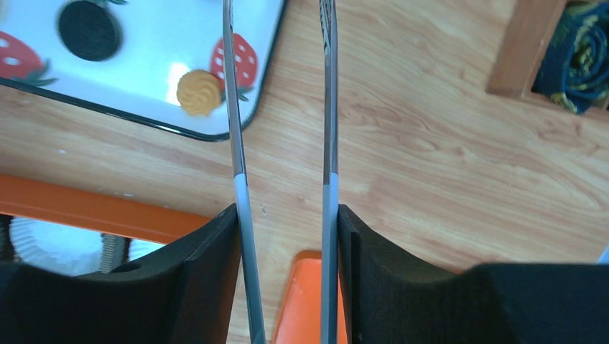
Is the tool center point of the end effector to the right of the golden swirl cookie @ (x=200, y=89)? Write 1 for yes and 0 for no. 1
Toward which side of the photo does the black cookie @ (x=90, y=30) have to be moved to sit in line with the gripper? Right.
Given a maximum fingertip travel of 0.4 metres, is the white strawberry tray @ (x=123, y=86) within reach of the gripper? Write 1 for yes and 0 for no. 1
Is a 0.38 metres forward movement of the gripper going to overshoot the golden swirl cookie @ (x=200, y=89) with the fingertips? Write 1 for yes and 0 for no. 1
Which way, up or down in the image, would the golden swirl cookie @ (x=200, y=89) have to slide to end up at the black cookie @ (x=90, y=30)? Up.
